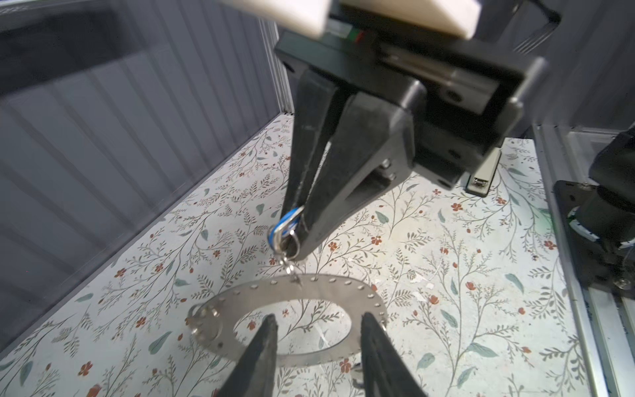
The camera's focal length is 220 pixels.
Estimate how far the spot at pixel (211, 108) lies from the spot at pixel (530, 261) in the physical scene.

72 cm

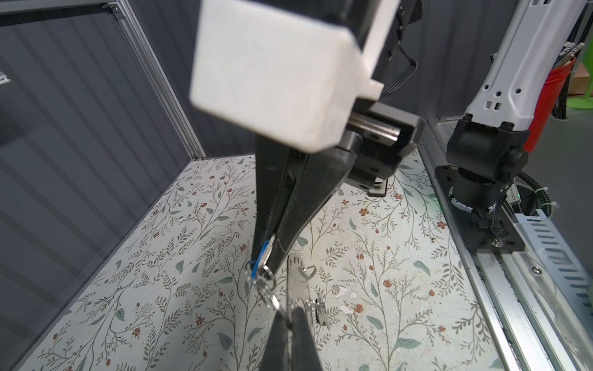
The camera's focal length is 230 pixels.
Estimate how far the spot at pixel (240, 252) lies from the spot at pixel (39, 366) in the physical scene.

36 cm

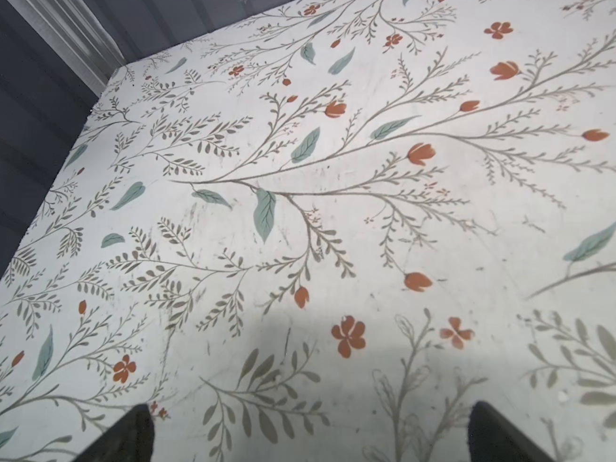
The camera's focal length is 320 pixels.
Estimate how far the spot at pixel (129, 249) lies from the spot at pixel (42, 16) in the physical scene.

32 cm

